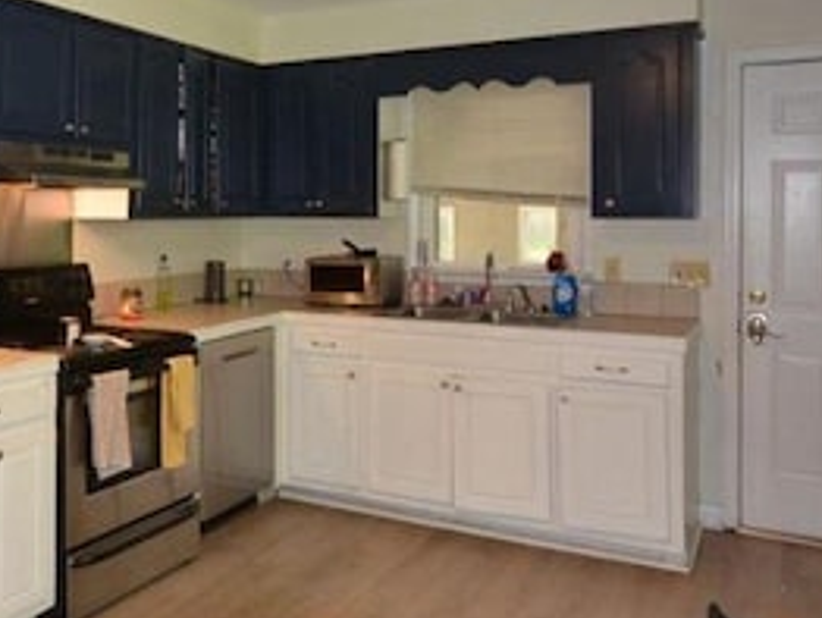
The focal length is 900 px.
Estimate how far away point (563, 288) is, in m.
4.059
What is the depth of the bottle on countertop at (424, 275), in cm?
451.2
